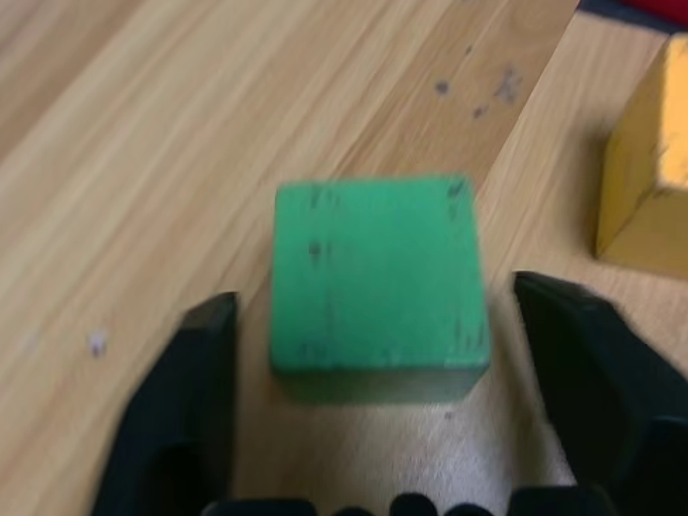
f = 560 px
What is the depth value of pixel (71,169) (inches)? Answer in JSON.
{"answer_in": 7.0}
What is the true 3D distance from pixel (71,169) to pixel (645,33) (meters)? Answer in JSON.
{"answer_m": 0.192}
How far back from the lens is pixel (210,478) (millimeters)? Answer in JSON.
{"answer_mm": 83}
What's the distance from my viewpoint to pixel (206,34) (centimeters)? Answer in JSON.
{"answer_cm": 20.0}
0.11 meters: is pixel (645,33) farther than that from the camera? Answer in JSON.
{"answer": true}
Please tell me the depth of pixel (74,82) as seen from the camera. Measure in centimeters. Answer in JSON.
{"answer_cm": 19.3}
